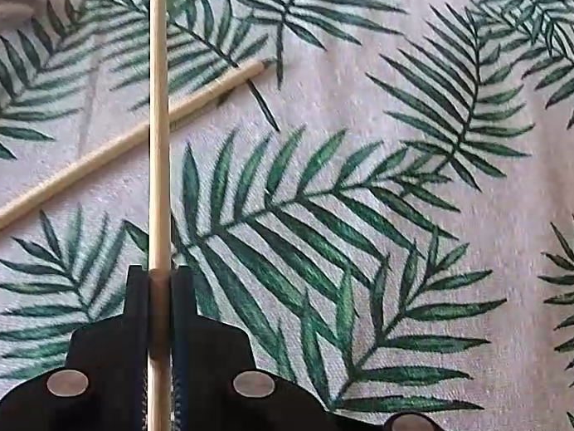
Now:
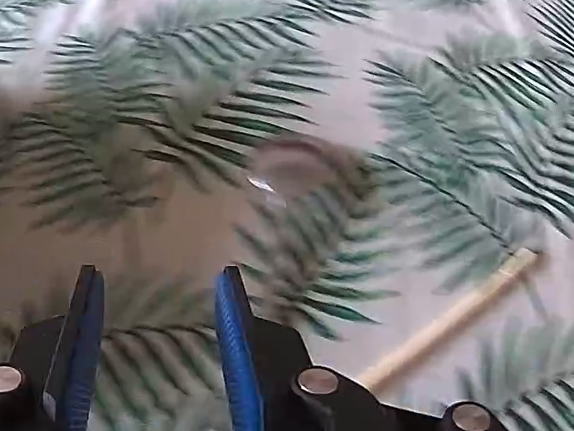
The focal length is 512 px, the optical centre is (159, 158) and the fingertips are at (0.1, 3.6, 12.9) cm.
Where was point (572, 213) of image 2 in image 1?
[332, 26]
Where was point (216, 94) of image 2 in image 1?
out of view
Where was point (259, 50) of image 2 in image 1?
out of view
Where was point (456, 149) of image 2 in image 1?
out of view
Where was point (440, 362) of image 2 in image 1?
[127, 177]
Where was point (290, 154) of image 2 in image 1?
[7, 10]
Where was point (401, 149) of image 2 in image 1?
out of view
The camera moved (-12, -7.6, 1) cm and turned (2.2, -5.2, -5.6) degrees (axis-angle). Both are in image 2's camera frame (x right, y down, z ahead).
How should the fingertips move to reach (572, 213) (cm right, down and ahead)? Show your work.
Same point in image 1: (332, 26)
Lens distortion: too large to triangulate
Depth by eye ~ 21.3 cm
Right of the camera ~ 22.9 cm
Down from the camera ~ 3.1 cm
From the fingertips = (right, down, depth) - fingertips = (22.9, 3.1, 21.3) - (0.1, 3.6, 12.9) = (22.8, -0.5, 8.4) cm
Between the fingers? no
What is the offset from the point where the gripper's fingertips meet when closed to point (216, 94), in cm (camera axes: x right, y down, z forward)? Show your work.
Same point in image 1: out of view, so can't triangulate
Depth by eye ~ 29.6 cm
Right of the camera = (x - centre x) * depth / focal length = (216 - 159) * 29.6 / 512 = 3.3 cm
Down from the camera = (y - centre y) * depth / focal length = (94 - 158) * 29.6 / 512 = -3.7 cm
From the fingertips = (right, down, depth) - fingertips = (3.3, -3.7, 29.6) - (0.1, 3.6, 12.9) = (3.2, -7.3, 16.7) cm
Between the fingers? no
